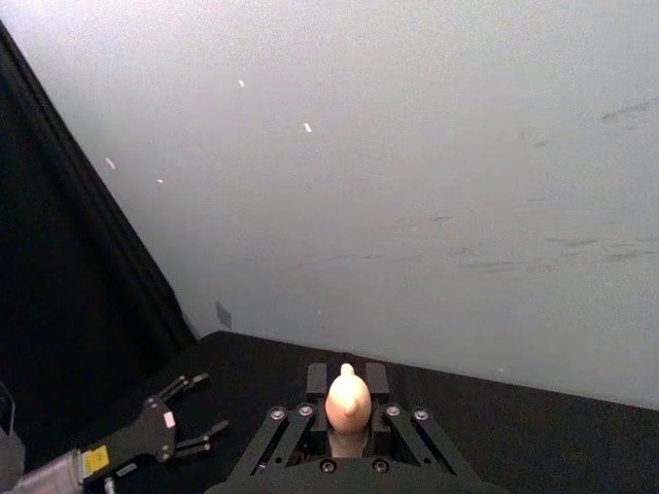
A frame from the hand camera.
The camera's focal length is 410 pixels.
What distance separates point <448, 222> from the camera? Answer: approx. 43.3 cm
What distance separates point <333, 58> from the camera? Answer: approx. 42.2 cm
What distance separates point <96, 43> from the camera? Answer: approx. 69.8 cm
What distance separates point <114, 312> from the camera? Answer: approx. 99.4 cm
